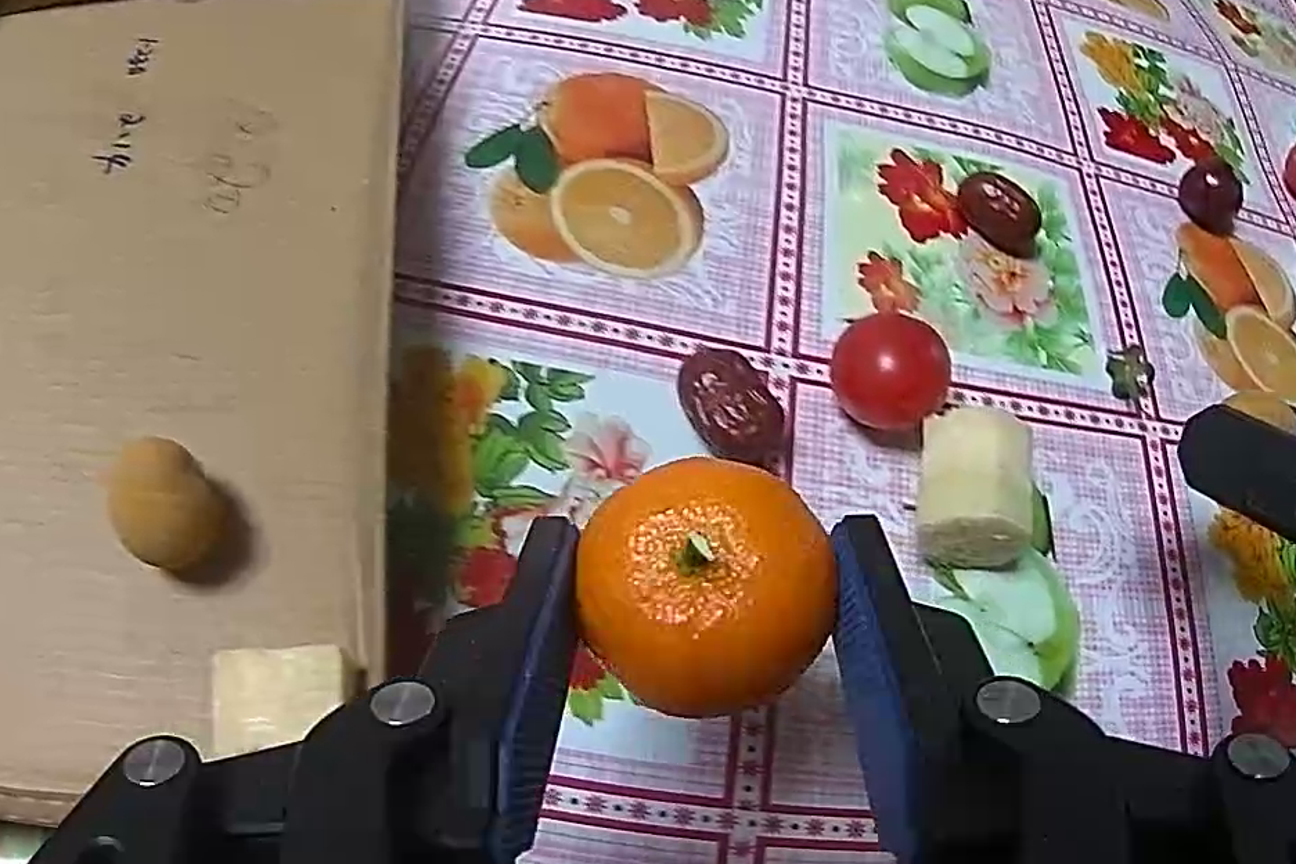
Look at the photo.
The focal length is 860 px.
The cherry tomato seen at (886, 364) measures three centimetres across.
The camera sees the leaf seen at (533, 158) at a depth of twenty-six centimetres.
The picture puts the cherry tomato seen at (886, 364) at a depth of twenty-one centimetres.
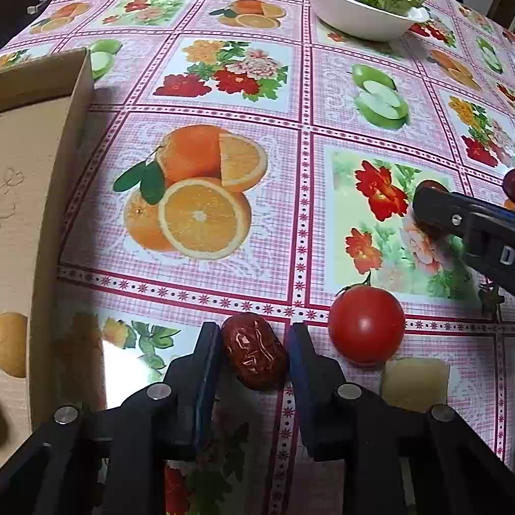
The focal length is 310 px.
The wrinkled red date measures two centimetres across.
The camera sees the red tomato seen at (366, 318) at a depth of eleven centimetres.
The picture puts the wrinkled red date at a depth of eleven centimetres.
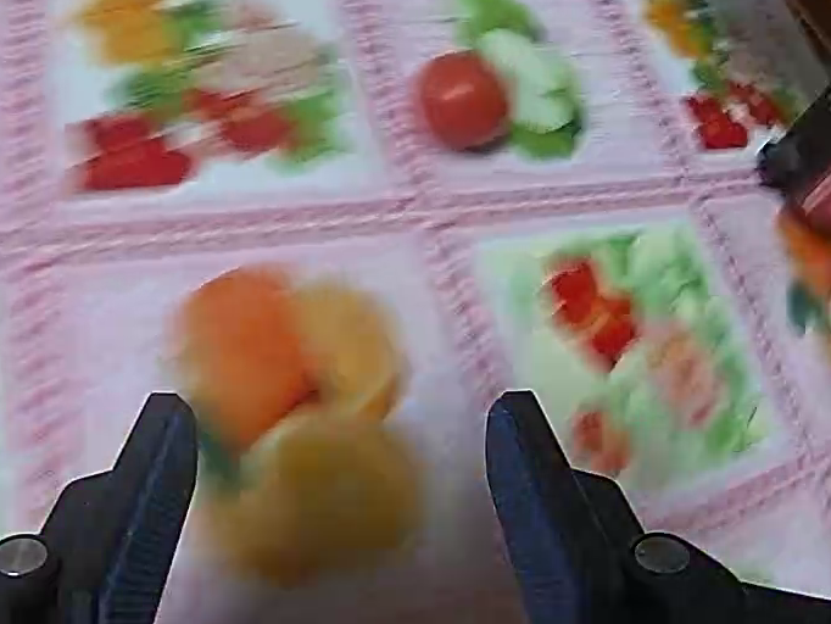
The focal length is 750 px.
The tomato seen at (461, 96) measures three centimetres across.
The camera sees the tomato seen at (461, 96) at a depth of twenty-four centimetres.
